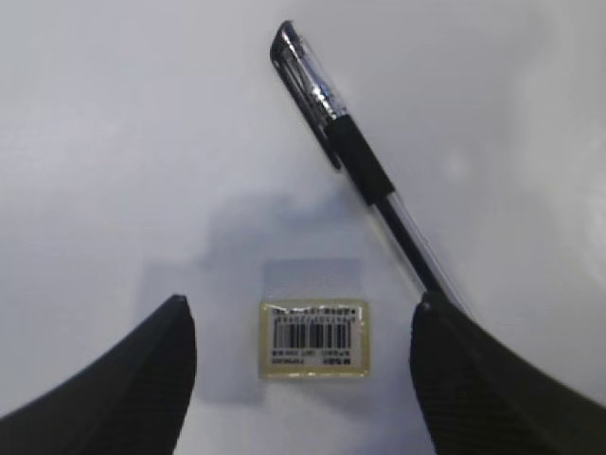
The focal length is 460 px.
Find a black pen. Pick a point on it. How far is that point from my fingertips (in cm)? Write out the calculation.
Where the fingertips would meet: at (300, 306), depth ≈ 12.1 cm
Black pen: at (323, 108), depth ≈ 15.5 cm
Ahead = object depth - fingertip depth = 15.5 - 12.1 = 3.4 cm
Right of the fingertips ≈ 0.7 cm
Down from the fingertips ≈ -5.9 cm
Distance = √(ahead² + right² + down²) = √(3.4² + 0.7² + (-5.9)²) = 6.8 cm
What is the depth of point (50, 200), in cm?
15.5
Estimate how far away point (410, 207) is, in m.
0.153
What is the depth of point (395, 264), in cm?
14.9
